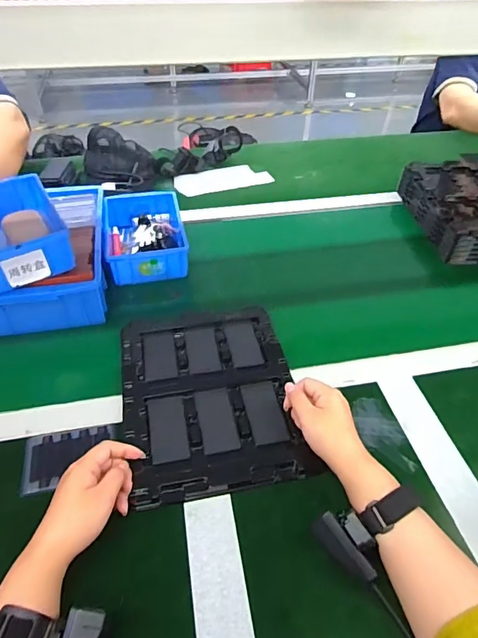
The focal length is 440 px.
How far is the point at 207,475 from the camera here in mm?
488

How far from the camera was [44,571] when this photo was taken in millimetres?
373

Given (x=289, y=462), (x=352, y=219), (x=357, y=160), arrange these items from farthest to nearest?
(x=357, y=160) > (x=352, y=219) > (x=289, y=462)

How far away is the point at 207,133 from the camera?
1.79 m

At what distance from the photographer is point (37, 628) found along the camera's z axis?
0.34 metres

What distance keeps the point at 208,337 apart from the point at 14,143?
22.49 inches

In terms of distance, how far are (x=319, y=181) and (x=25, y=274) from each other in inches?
28.16

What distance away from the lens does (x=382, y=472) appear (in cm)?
44.1

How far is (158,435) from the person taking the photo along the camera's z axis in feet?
1.70

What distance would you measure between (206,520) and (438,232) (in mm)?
657

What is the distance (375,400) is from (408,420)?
0.05 m

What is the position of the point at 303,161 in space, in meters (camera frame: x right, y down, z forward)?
(0.157, -0.384, 1.086)

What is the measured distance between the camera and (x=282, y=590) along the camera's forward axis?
0.41 m

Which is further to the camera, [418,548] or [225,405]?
[225,405]

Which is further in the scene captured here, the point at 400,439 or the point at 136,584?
the point at 400,439

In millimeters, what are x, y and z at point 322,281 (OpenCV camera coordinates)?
(163, -72, 864)

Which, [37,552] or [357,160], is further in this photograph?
[357,160]

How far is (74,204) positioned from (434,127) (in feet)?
3.61

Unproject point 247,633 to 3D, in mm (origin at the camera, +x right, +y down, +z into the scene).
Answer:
(7, 278, 388)

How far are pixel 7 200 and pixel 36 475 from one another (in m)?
0.43

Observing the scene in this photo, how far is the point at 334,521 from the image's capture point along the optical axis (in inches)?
16.64

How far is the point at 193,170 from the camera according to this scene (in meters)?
1.04

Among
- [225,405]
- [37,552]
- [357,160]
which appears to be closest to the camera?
[37,552]
